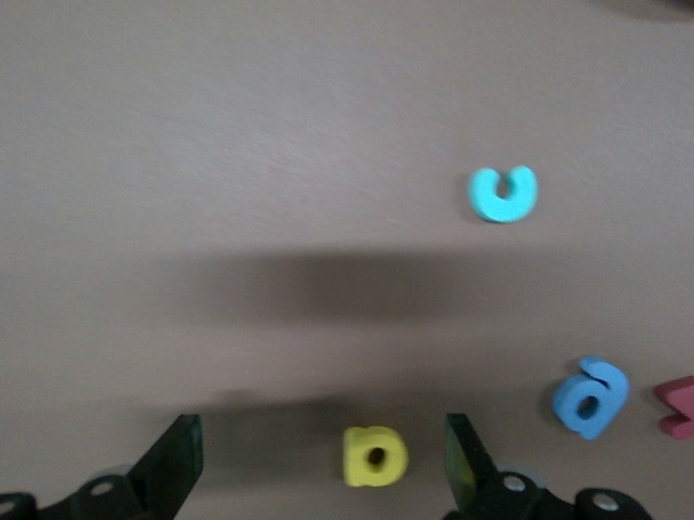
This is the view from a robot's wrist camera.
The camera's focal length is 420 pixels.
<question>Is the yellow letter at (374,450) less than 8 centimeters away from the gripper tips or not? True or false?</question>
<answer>true</answer>
